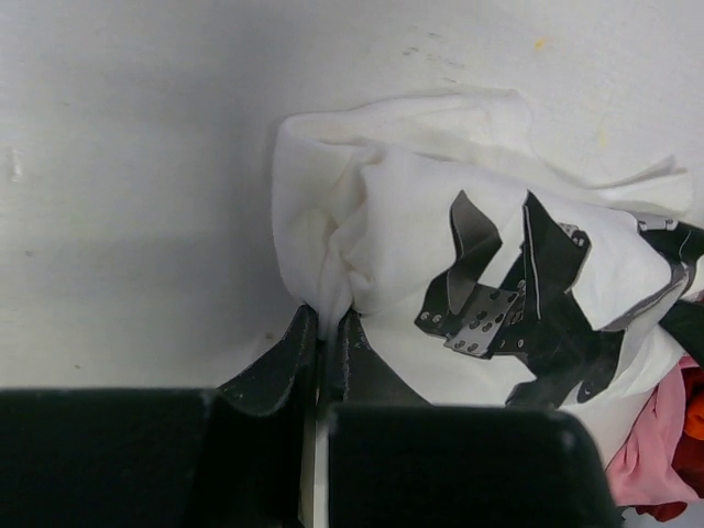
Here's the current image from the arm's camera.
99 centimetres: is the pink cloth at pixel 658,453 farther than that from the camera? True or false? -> False
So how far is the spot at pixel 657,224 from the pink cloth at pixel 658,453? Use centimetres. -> Approximately 33.0 centimetres
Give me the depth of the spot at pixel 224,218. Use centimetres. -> Approximately 12.7 centimetres
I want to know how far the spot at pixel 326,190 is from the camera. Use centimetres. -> Approximately 13.5 centimetres
